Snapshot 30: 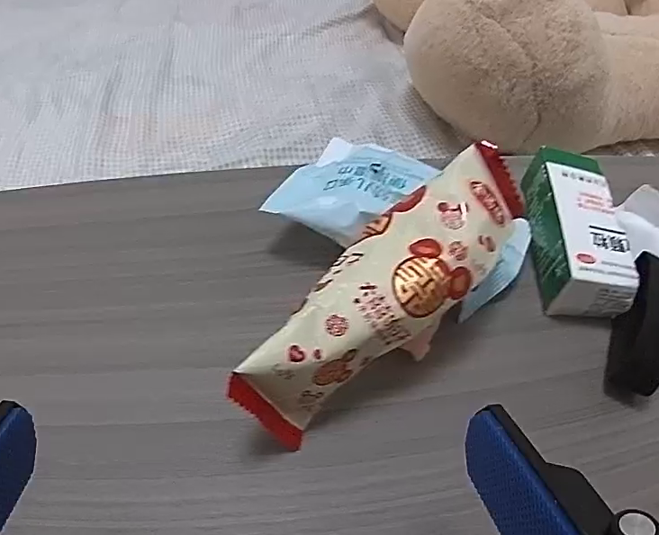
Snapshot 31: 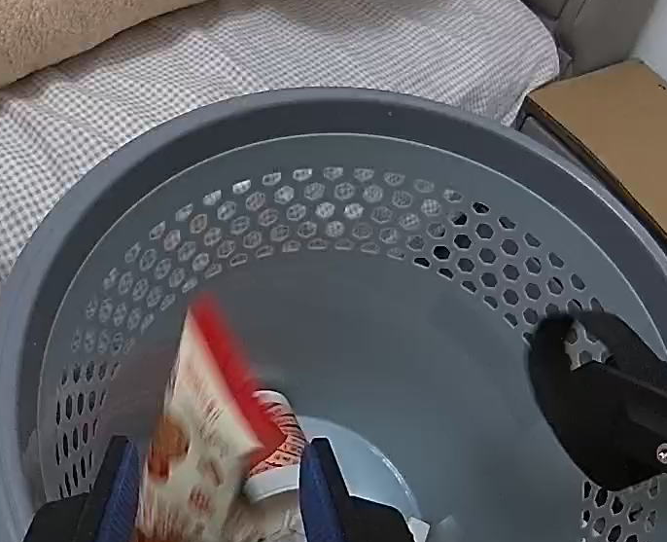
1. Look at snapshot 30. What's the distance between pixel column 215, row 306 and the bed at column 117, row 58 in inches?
Around 19.9 inches
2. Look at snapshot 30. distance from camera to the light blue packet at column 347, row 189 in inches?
Around 9.3 inches
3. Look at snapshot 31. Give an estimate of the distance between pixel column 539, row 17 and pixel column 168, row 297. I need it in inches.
Around 27.9 inches
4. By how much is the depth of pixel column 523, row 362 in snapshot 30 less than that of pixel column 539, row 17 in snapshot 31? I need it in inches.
20.8 inches
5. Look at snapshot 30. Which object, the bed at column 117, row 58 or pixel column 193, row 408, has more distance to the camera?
The bed at column 117, row 58
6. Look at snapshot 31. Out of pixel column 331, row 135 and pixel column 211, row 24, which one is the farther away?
Pixel column 211, row 24
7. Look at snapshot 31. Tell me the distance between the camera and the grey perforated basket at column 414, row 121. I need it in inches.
Around 10.0 inches
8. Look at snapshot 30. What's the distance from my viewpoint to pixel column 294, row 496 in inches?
Around 6.8 inches
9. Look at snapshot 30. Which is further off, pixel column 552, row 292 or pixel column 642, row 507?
Pixel column 552, row 292
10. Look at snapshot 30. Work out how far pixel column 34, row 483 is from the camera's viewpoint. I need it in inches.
Around 6.4 inches
